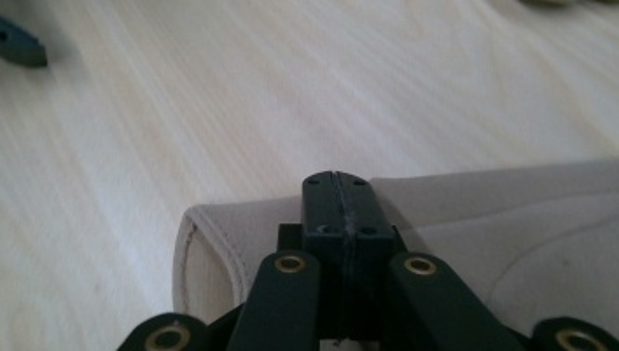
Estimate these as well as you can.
**Question:** Does the spot at 467,219 sit beyond the 20 centimetres mark from the camera? Yes or no?
**Answer:** No.

**Question:** From this vantage point, how far off is the spot at 128,86? (Unit: centimeters) Roughly is fine. Spell it out.
**Answer:** Fifteen centimetres.

**Question:** Find the distance between the spot at 285,173 and the camera. (Unit: centimeters) Roughly is fine. Spell it out.
**Answer:** Thirteen centimetres.

**Question:** Which is at a greater distance from the camera, the spot at 364,255 or the spot at 212,116?
**Answer:** The spot at 212,116.

**Question:** Between the spot at 364,255 and the spot at 467,219, what's the distance? (Unit: centimeters) Roughly is fine. Spell it out.
**Answer:** Four centimetres.

